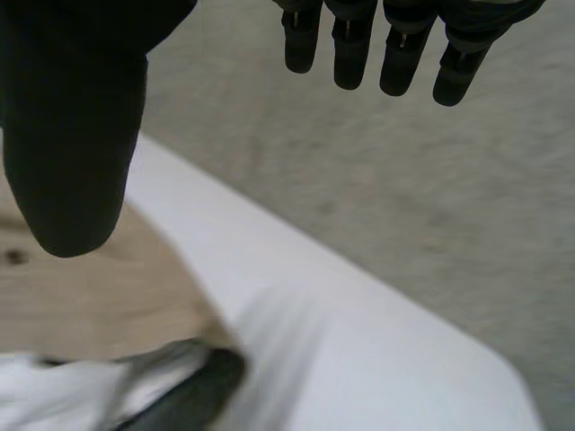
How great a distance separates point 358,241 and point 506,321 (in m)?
0.297

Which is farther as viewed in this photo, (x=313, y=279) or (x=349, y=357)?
(x=313, y=279)

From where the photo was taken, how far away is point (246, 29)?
0.662m

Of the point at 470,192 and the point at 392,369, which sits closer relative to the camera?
the point at 392,369

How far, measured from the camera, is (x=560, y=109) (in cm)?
53.2

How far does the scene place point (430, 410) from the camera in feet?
1.382

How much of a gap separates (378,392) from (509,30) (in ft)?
1.808

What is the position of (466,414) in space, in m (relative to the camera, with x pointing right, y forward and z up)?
(0.232, 0.446, -0.257)

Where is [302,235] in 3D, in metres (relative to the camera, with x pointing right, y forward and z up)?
(0.036, 0.708, -0.046)

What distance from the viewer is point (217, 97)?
0.713 metres

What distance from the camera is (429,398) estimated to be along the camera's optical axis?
1.444 feet

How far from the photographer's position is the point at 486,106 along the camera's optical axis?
1.848 feet

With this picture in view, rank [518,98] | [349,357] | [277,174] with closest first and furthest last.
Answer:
[349,357]
[518,98]
[277,174]

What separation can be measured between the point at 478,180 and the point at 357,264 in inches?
10.38

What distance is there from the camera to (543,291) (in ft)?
1.965

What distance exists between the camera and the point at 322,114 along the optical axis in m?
0.654

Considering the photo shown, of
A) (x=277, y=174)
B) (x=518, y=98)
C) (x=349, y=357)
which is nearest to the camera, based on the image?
(x=349, y=357)

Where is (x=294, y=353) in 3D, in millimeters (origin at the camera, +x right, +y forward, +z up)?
(11, 405, -161)

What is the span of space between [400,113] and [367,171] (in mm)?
113

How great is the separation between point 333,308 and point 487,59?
0.454 m

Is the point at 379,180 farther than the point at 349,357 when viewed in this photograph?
Yes

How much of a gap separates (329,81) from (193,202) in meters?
0.324

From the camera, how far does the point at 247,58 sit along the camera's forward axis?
67.5 centimetres
